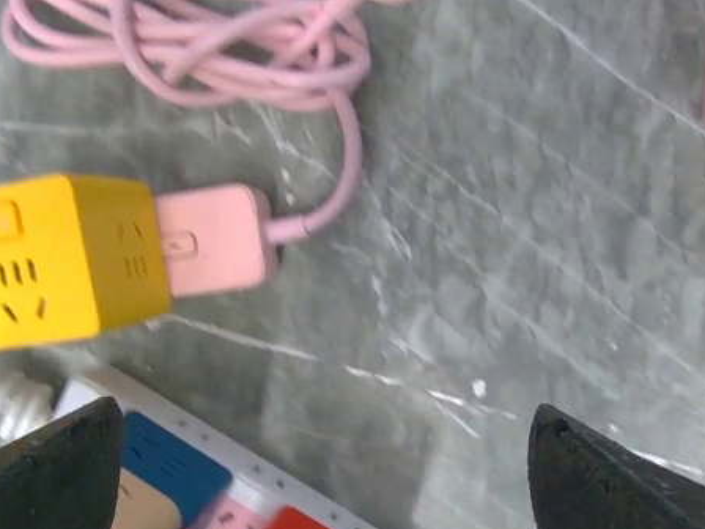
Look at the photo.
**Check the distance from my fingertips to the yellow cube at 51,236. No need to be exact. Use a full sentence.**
The yellow cube at 51,236 is located 15 cm from the end effector's fingertips.

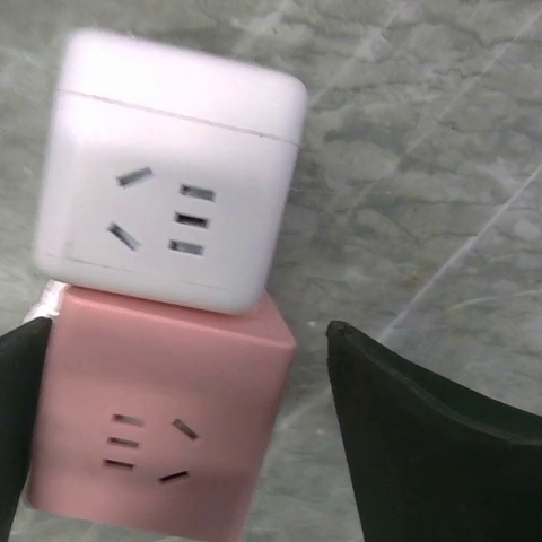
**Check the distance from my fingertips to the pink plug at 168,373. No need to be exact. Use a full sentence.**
The pink plug at 168,373 is located 3 cm from the end effector's fingertips.

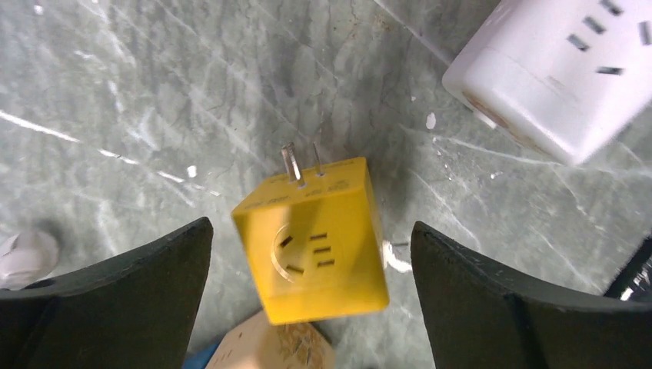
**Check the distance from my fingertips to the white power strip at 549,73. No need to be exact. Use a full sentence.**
The white power strip at 549,73 is located 11 cm from the end effector's fingertips.

